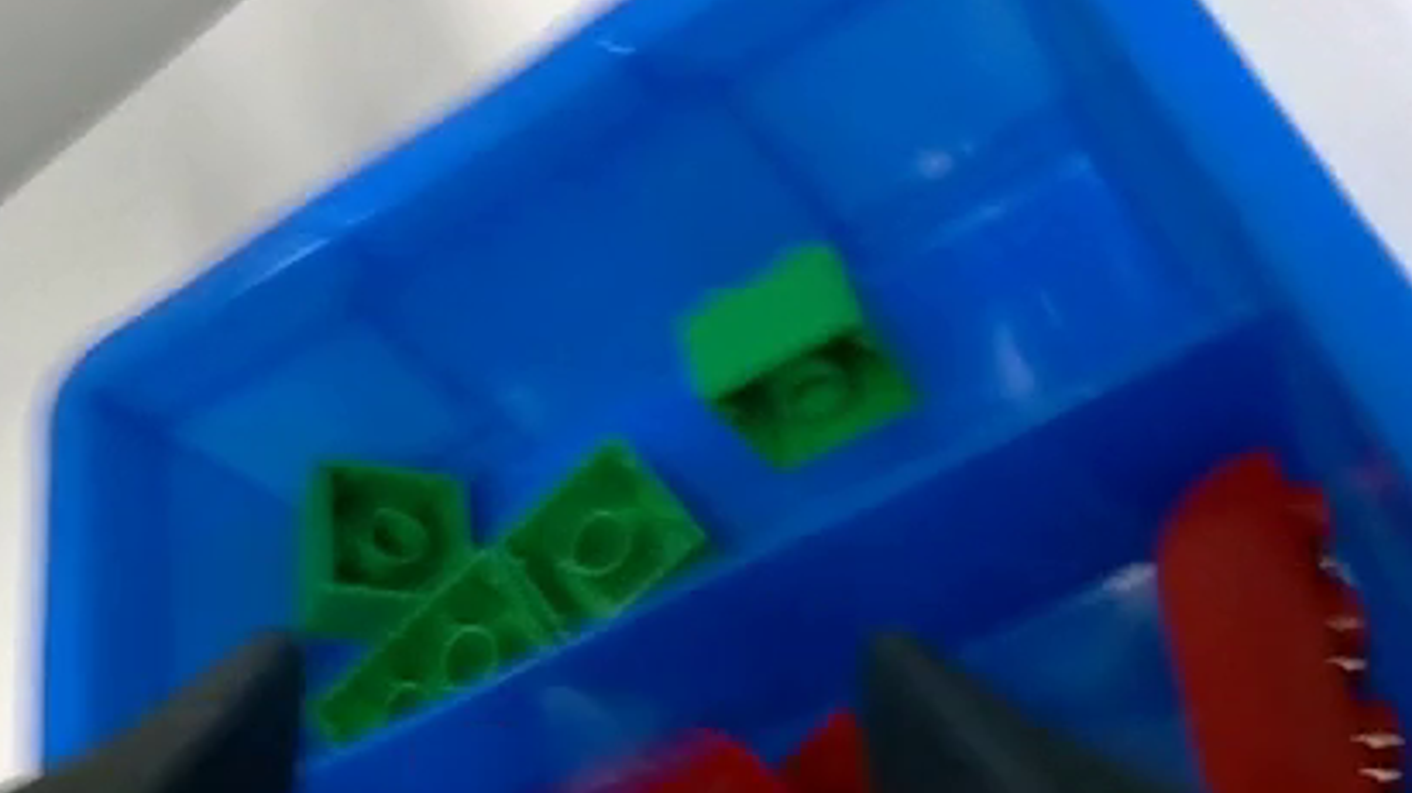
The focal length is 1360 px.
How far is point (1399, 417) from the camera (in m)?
0.133
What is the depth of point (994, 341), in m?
0.252
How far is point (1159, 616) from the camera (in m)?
0.212
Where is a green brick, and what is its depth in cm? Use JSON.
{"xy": [791, 365], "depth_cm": 24.4}
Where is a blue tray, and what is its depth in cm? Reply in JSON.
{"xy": [936, 66], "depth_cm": 23.4}
